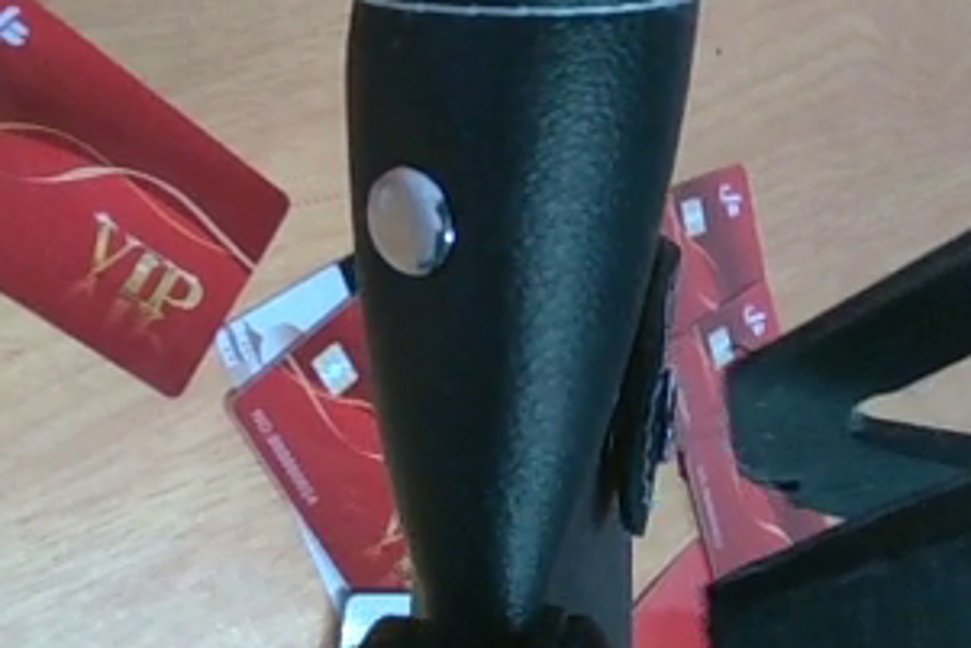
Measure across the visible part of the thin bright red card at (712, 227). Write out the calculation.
Real size ≈ 3.9 cm
Edges: (707, 174), (721, 303)
Size in pixels = √((721 - 707)² + (303 - 174)²) = 130 px
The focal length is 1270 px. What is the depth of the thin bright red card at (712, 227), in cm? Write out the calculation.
Distance from the camera = focal length × real size / size in pixels = 1270 × 3.9 / 130 = 38.1 cm
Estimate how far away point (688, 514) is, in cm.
37.7
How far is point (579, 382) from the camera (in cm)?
7.8
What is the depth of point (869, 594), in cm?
9.7
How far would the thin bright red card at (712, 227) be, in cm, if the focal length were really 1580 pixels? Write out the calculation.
Distance from the camera = focal length × real size / size in pixels = 1580 × 3.9 / 130 = 47.4 cm
